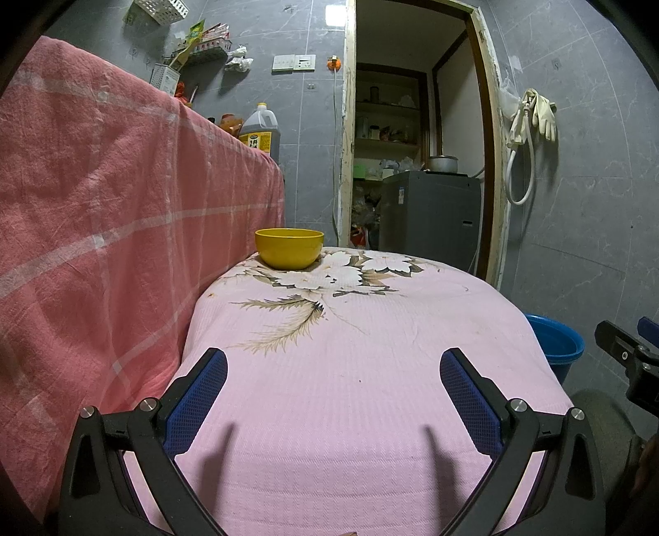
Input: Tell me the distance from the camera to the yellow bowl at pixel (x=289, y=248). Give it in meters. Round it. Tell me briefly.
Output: It's 0.44 metres away.
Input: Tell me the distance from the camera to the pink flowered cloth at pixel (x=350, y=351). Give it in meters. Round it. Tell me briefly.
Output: It's 0.21 metres away.
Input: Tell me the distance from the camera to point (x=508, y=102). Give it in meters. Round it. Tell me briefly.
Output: It's 0.69 metres away.
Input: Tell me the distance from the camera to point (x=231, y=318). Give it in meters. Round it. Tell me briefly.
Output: It's 0.24 metres away.
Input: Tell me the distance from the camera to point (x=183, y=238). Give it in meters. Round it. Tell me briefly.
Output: It's 0.26 metres away.
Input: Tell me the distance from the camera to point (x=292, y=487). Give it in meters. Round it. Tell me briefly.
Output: It's 0.09 metres away.
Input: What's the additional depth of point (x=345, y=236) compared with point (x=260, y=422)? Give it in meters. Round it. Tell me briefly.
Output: Roughly 0.81 metres farther from the camera.
